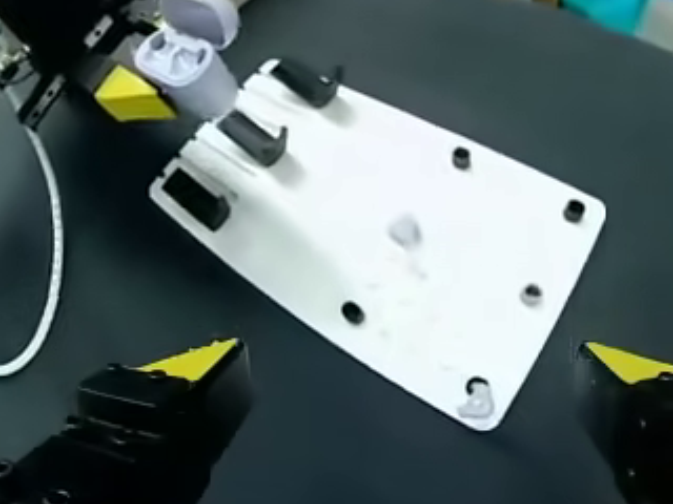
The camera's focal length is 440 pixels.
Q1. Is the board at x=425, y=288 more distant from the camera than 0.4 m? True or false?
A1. False

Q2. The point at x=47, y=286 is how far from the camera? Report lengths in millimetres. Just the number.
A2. 336

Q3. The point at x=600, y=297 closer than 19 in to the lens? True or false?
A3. True

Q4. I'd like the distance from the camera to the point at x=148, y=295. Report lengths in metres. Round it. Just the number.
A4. 0.31

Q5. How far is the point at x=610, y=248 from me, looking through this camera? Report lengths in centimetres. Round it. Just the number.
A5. 24

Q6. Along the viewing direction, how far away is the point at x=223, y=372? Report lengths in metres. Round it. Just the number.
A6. 0.09

